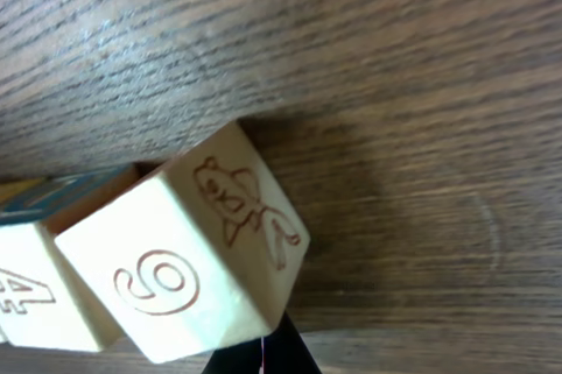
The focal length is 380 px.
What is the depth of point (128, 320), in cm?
6.6
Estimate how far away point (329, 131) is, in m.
0.073
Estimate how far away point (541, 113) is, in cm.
6.1
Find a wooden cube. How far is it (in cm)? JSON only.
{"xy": [189, 265], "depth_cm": 5.8}
